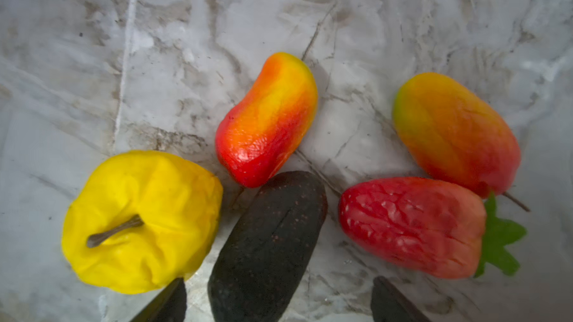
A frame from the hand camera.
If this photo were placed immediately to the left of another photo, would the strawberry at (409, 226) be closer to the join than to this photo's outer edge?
Yes
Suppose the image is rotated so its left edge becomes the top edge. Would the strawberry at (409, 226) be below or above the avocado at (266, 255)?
Below
